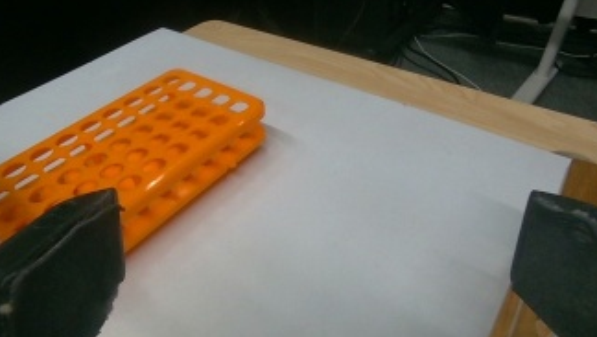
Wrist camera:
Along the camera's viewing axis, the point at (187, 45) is 0.55 m out.
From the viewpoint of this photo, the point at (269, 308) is 0.25 m away.
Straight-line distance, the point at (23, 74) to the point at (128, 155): 0.89 m.
